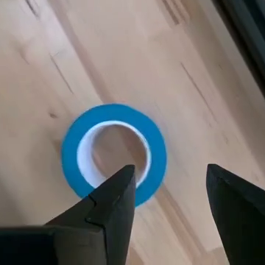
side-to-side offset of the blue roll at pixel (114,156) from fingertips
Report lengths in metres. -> 0.035 left
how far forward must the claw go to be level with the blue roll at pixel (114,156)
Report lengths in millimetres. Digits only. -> 46
